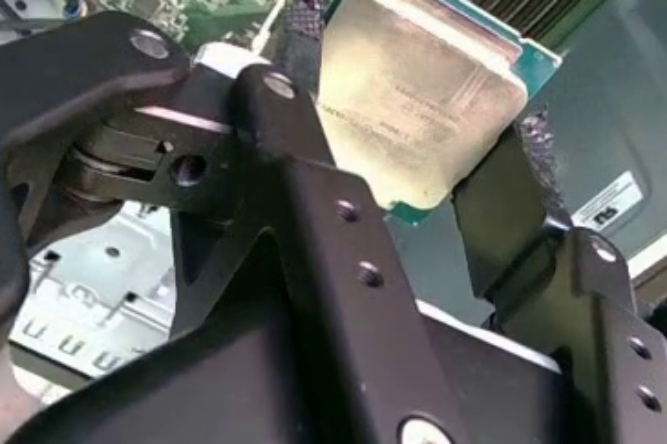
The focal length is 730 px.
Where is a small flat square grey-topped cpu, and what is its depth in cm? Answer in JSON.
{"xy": [421, 92], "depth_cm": 14.3}
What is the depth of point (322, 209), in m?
0.09
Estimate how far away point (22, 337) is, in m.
0.35
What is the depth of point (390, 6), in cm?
13.4
